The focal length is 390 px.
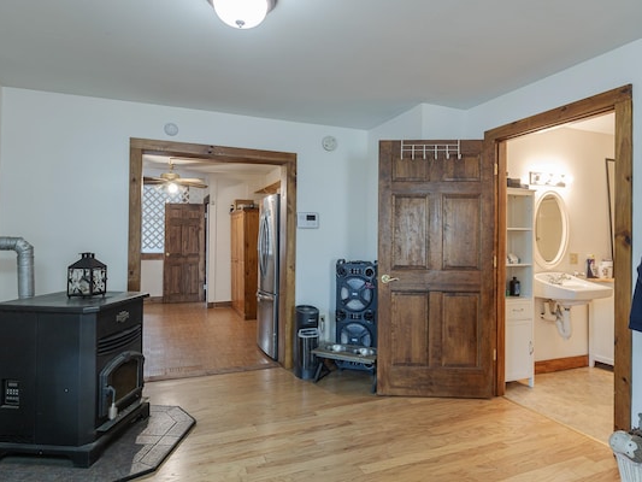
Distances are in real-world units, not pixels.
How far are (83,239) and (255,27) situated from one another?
224 centimetres

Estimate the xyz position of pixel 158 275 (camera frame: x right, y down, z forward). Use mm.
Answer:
(-3308, 699, 7922)

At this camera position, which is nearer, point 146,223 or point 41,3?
point 41,3

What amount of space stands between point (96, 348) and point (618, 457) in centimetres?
277

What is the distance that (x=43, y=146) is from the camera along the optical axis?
3.13m

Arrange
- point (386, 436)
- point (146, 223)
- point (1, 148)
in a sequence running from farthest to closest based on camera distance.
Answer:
point (146, 223) → point (1, 148) → point (386, 436)

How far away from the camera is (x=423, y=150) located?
3.22 meters

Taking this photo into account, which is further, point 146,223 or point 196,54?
point 146,223

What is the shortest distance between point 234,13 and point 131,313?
6.27 ft

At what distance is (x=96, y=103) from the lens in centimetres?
327

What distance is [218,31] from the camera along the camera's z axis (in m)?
2.22

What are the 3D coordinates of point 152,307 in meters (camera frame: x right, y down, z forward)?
(-3.15, 1.25, 7.28)

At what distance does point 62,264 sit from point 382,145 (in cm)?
279

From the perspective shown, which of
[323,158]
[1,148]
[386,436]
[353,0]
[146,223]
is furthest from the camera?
[146,223]

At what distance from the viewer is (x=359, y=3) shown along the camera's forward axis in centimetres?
193

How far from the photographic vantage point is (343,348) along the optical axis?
354cm

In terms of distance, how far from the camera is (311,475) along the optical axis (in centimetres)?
206

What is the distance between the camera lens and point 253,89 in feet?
10.1

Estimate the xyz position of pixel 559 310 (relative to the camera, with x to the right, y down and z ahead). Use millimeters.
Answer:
(2407, 699, 3890)

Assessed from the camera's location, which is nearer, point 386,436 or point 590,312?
point 386,436

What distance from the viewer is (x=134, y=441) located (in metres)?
2.36

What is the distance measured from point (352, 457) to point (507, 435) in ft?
3.52

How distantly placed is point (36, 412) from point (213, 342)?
2675 millimetres
